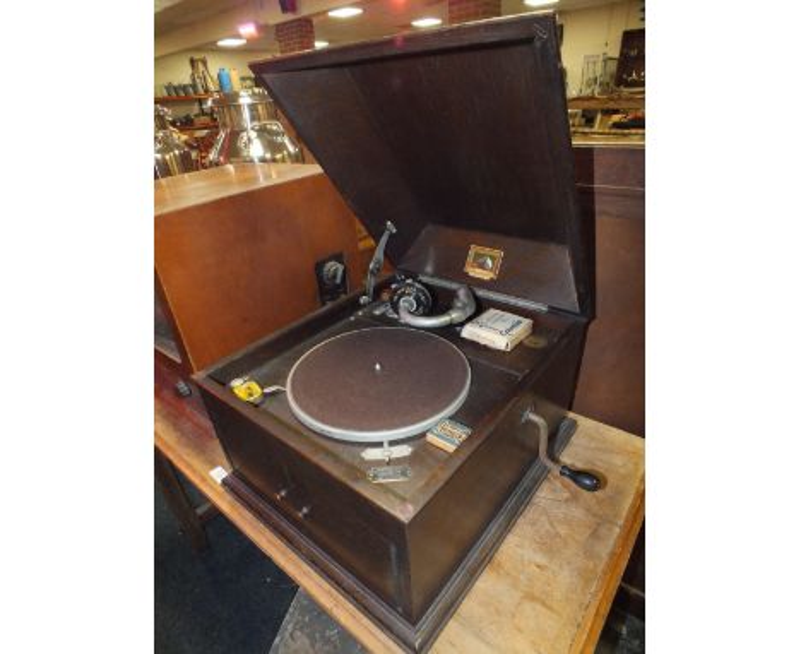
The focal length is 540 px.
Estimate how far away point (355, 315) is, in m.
0.942
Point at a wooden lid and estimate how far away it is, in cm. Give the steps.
Location: (449, 148)
Edges: (308, 52), (586, 264)
Size in pixels = √((586 - 308)² + (264 - 52)²) = 350 px
Actual size ≈ 48.7 cm
Depth = focal length × actual size / size in pixels = 540 × 48.7 / 350 = 75.1 cm
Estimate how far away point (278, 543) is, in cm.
76.2
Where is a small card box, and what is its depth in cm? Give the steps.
Location: (497, 329)
Edges: (462, 331), (531, 327)
Size in pixels = √((531 - 462)² + (331 - 327)²) = 69 px
Actual size ≈ 10.2 cm
Depth = focal length × actual size / size in pixels = 540 × 10.2 / 69 = 79.8 cm
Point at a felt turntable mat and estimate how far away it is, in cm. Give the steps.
Location: (379, 384)
Edges: (288, 394), (469, 374)
Size in pixels = √((469 - 288)² + (394 - 374)²) = 182 px
Actual size ≈ 24.6 cm
Depth = focal length × actual size / size in pixels = 540 × 24.6 / 182 = 73.0 cm
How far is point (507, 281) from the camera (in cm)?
86.1
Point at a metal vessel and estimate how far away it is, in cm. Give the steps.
Location: (250, 130)
Edges: (211, 101), (300, 161)
Size in pixels = √((300 - 211)² + (161 - 101)²) = 107 px
Actual size ≈ 27.6 cm
Depth = focal length × actual size / size in pixels = 540 × 27.6 / 107 = 139.3 cm
